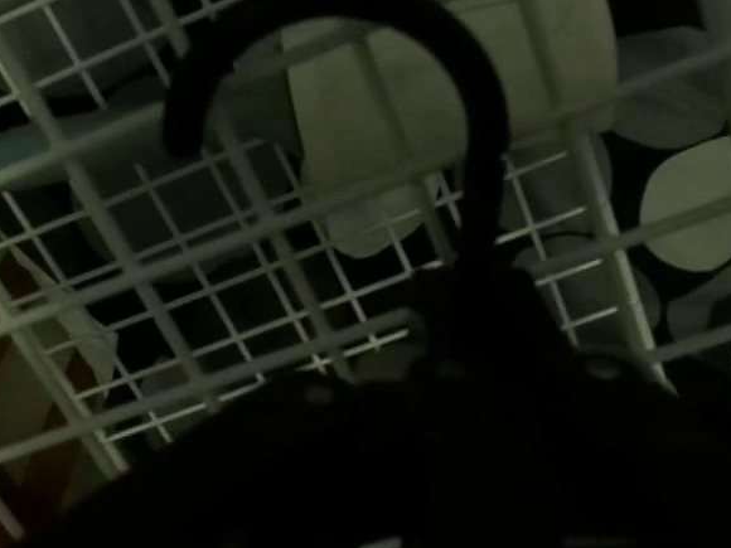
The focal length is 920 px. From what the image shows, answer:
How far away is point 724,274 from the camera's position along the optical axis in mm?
568

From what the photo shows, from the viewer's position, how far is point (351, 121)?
0.956 feet

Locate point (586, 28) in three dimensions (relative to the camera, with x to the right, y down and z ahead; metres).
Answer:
(0.067, -0.075, 0.284)

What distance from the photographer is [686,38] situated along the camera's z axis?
1.632 ft

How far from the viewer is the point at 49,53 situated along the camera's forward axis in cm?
44.7

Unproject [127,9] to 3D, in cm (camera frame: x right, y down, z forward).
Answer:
(-11.4, -12.7, 43.0)

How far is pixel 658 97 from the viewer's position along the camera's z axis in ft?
1.69

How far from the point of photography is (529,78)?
0.935 ft

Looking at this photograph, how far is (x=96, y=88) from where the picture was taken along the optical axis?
449mm

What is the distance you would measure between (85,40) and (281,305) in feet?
0.62

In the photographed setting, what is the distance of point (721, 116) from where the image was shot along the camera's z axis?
0.52 meters

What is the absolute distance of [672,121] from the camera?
0.52 metres

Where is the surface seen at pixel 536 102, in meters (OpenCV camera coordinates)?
(0.052, -0.053, 0.288)
